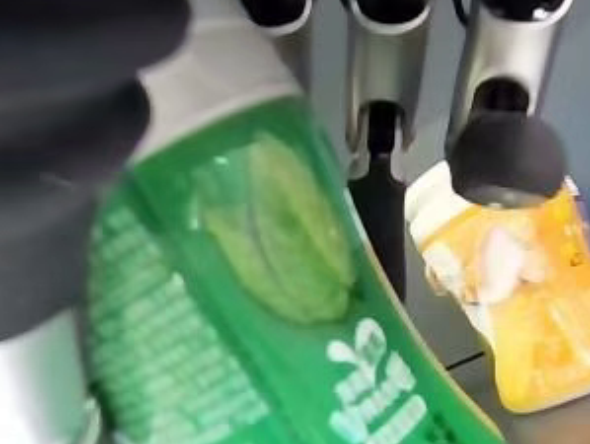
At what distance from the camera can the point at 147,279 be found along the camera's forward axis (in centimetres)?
7.8

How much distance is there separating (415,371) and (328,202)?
0.026 metres

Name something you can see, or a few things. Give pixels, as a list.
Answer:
- small yellow-orange packet (543, 304)
- white cap (214, 74)

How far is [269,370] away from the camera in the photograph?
0.077 metres

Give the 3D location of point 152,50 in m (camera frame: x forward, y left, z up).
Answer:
(0.060, 0.013, 0.016)

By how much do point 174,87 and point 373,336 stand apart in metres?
0.040

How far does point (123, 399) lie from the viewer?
3.25 inches

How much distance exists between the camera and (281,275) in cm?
7.8

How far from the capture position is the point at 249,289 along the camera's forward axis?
0.254 feet

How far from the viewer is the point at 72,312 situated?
72 mm

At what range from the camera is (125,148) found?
0.212 ft

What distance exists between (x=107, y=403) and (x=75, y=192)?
35mm

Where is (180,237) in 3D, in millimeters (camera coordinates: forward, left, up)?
(77, 14, -2)

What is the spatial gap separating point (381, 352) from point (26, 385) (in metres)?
0.043

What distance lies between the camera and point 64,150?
6.0 cm
